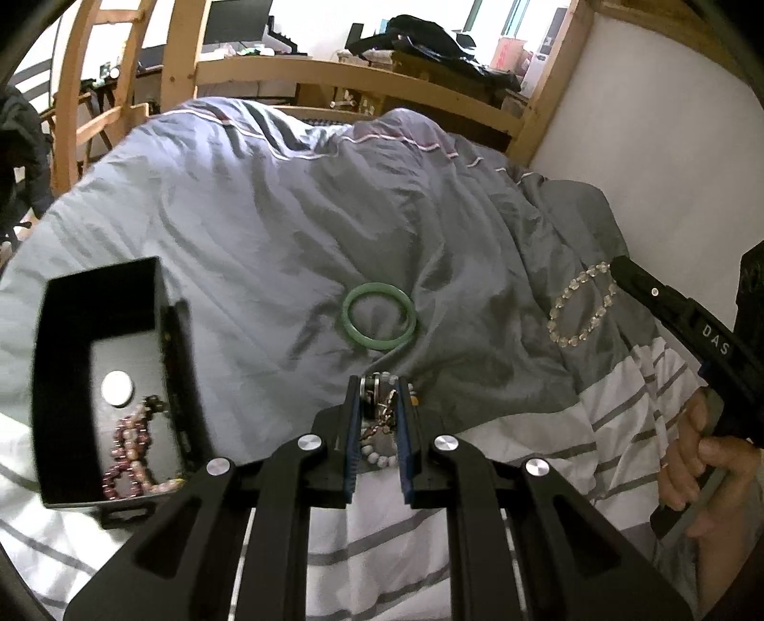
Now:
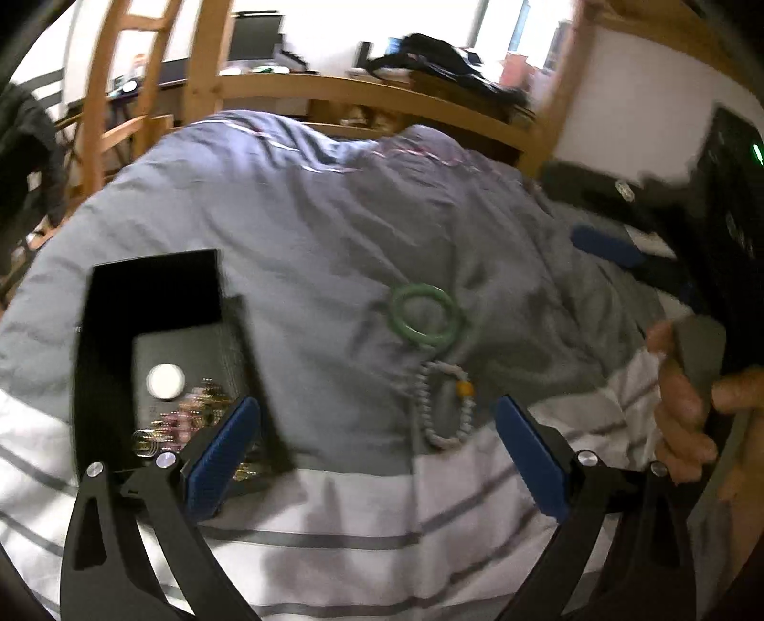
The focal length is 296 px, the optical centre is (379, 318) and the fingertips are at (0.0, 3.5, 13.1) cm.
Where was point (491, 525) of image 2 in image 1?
[425, 549]
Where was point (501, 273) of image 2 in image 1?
[466, 270]
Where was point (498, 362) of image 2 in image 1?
[451, 374]
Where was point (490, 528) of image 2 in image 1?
[424, 552]
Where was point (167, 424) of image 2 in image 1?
[118, 431]
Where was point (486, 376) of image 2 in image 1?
[437, 389]
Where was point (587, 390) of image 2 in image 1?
[551, 407]
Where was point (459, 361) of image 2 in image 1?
[406, 372]
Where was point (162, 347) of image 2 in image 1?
[114, 352]
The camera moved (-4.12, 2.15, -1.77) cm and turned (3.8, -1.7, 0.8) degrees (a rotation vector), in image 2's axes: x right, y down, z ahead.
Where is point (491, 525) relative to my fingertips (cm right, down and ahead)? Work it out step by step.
Match in image 1: (425, 549)
Lens distortion: too large to triangulate
Depth ≈ 16.1 cm
Right of the camera ≈ 8.0 cm
Down from the camera ≈ 14.7 cm
From the fingertips = (right, down, depth) - fingertips = (8.0, 14.7, 16.1) - (0.0, 3.5, 13.1) = (8.0, 11.2, 3.0) cm
Would closing now pinch that exact spot? no
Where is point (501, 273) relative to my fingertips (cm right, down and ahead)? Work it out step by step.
Match in image 1: (466, 270)
Lens distortion: too large to triangulate
Depth ≈ 32.3 cm
Right of the camera ≈ 14.3 cm
Down from the camera ≈ -5.3 cm
From the fingertips = (right, down, depth) - fingertips = (14.3, -5.3, 32.3) - (0.0, 3.5, 13.1) = (14.3, -8.8, 19.2) cm
Would closing now pinch that exact spot? no
